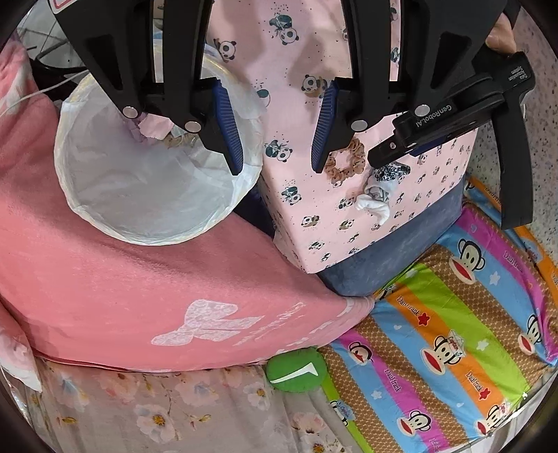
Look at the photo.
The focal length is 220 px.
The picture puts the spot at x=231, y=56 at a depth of 16.1 cm.
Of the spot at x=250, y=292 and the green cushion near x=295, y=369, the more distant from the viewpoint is the green cushion near x=295, y=369.
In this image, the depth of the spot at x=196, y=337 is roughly 46.2 cm.
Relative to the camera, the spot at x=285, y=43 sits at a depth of 16.5 cm.
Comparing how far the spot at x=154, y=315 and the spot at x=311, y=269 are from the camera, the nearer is the spot at x=154, y=315.
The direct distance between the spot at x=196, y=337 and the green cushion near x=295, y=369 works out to 81.2 cm.
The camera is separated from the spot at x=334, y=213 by 38.6 cm.
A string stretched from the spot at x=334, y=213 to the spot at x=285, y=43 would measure 29.3 cm.
